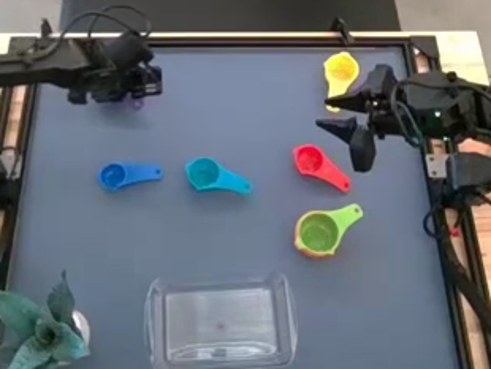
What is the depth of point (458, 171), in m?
0.909
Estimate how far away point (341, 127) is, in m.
0.779
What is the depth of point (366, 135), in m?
0.729
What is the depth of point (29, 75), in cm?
76.5
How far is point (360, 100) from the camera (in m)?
0.818
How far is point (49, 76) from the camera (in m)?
0.796
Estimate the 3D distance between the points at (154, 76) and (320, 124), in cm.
34.2
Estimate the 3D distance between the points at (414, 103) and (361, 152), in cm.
11.3
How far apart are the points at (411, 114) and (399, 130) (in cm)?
3.1
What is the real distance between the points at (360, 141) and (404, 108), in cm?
8.9
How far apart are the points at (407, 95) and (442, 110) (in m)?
0.107
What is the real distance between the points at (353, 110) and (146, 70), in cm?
39.7
